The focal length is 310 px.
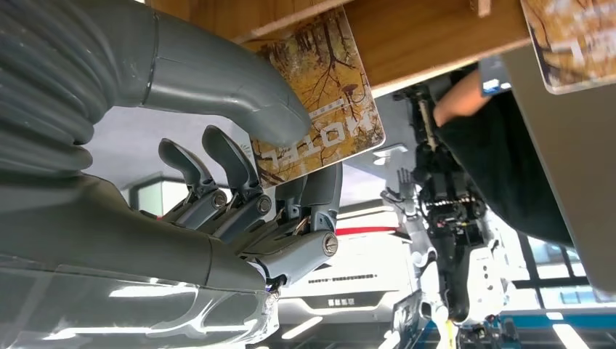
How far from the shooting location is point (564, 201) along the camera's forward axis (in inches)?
6.47

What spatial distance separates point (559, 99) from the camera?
0.606 feet

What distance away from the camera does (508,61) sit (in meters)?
0.21

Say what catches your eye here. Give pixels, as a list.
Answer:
- hotel key card (320, 102)
